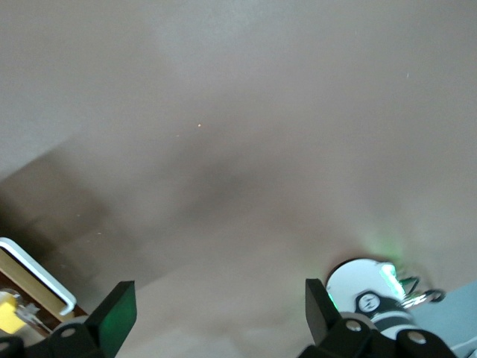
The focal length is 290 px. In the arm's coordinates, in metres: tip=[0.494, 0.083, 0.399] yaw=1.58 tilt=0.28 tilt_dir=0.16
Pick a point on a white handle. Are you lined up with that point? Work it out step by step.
White handle: pixel (7, 244)
Where the gripper would land: (222, 129)
Gap right in the image: about -0.330 m
Gap up in the image: about -0.133 m
Image right, in the arm's axes = (cos(yaw), sin(yaw)) = (cos(1.58), sin(1.58)) = (-0.009, 1.000)
Image up, in the arm's axes = (-sin(yaw), cos(yaw)) = (-1.000, -0.009)
Move = gap right * image right + gap up * image up = -0.330 * (-0.009, 1.000) + (-0.133) * (-1.000, -0.009) = (0.136, -0.329) m
Goal = tip + move = (0.494, 0.083) + (0.136, -0.329) = (0.630, -0.246) m
Length of the move = sqrt(0.136^2 + (-0.329)^2) = 0.356 m
Lined up (within 0.02 m)? 0.356 >= 0.02, so no
